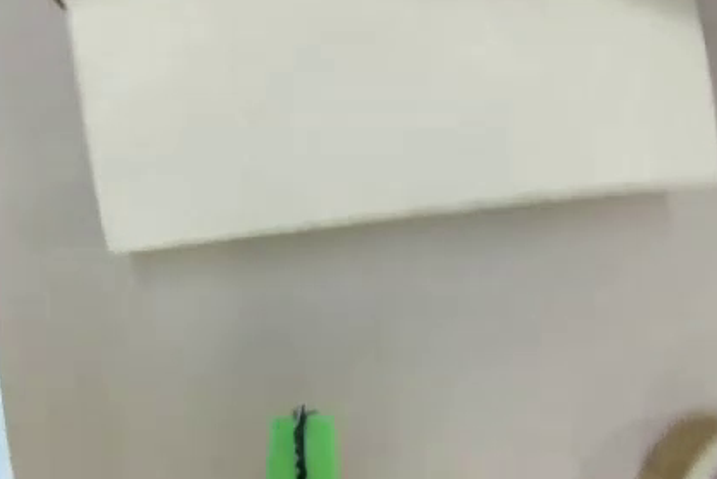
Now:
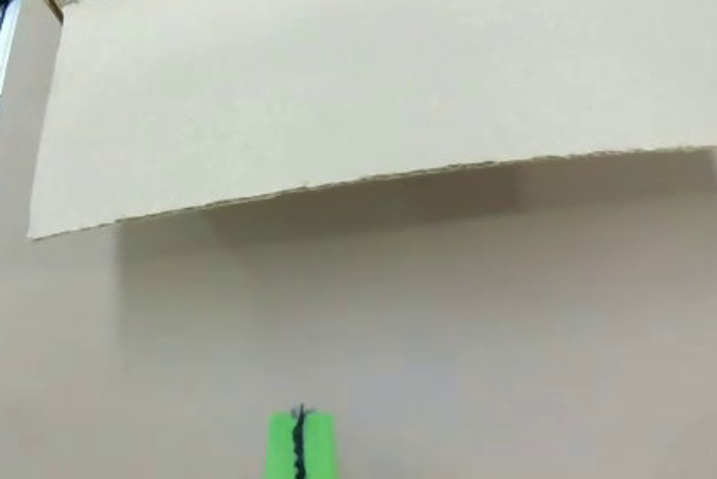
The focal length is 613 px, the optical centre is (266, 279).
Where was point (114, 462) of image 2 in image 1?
[136, 391]
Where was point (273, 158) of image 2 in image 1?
[288, 183]
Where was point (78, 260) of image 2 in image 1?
[83, 211]
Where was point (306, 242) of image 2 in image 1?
hidden
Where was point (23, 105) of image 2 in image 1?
[6, 54]
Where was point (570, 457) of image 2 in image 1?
[513, 376]
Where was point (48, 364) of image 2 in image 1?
[68, 309]
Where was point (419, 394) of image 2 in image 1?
[391, 324]
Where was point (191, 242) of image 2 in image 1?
hidden
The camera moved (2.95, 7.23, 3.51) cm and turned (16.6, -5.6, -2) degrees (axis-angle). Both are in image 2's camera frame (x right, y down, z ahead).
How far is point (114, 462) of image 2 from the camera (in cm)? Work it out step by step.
In image 1: (136, 391)
Lens distortion: too large to triangulate
Depth: about 29.6 cm
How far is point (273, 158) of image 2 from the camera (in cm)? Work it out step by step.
In image 1: (288, 183)
Lens distortion: small
Corrected for the turn = (288, 183) rotated by (-16.6, 5.6, 2) degrees = (349, 364)
Parallax in y = 364 - 158 = 206 px
Pixels from centre = 364 - 279 = 85 px
Depth = (focal length * move down - pixels from centre * move ahead) / parallax = (613 * 7.23 - 85 * 3.51) / 206 = (4431.99 - 298.35) / 206 = 4133.64 / 206 = 20.1 cm
